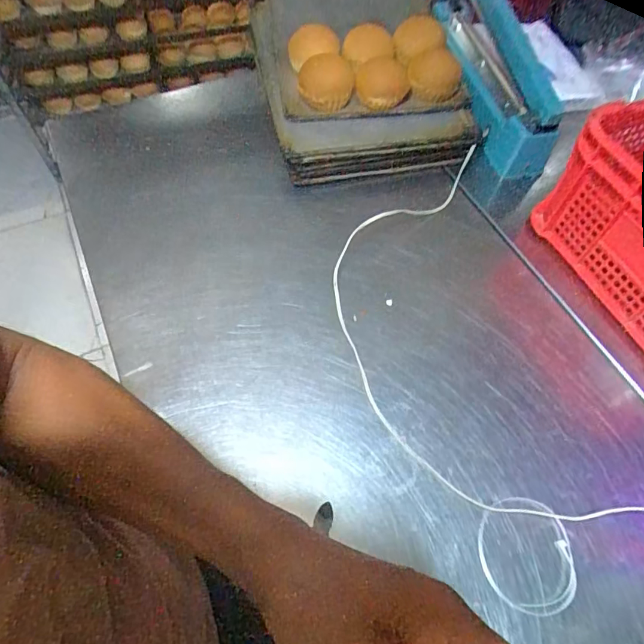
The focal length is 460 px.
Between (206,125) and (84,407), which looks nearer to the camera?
(84,407)

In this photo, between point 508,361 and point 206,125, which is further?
point 206,125

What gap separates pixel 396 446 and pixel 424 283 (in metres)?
0.239

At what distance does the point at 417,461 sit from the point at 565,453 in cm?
18.3

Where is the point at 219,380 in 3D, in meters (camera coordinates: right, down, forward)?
(-0.131, 0.074, 0.591)

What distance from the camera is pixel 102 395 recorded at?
0.289 meters

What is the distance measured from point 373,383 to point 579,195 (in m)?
0.382

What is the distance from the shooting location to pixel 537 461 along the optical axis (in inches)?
22.15

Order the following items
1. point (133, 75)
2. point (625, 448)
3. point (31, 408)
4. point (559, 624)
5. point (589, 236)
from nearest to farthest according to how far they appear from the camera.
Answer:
point (31, 408) < point (559, 624) < point (625, 448) < point (589, 236) < point (133, 75)

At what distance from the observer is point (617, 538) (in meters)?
0.513

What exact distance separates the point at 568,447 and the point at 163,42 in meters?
1.488

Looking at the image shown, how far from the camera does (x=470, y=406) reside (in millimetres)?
591

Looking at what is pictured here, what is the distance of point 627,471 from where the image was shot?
55.4 centimetres

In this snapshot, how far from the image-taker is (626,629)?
481 mm

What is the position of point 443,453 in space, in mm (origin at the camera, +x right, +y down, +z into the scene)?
(146, 157, 560)

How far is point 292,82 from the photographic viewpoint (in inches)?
29.45

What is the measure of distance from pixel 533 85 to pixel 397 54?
0.748ft

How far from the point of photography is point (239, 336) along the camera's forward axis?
618 millimetres

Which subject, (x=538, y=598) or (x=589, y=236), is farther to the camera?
(x=589, y=236)

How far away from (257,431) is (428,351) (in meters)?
0.249

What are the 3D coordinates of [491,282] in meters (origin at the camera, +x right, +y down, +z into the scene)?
(0.246, -0.058, 0.675)

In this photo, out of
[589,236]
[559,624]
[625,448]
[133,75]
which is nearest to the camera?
[559,624]

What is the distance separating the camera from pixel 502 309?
654 mm
